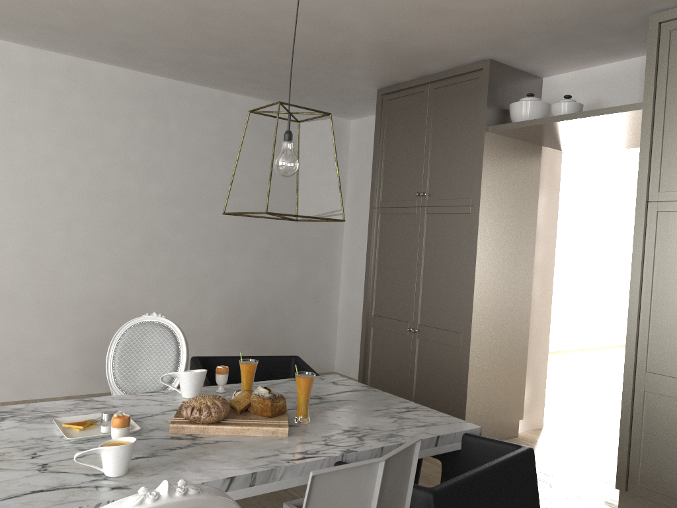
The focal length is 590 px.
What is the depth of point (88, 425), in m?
1.77
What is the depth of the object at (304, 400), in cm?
197.5
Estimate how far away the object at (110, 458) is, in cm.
144.3
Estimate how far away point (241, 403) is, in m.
1.92
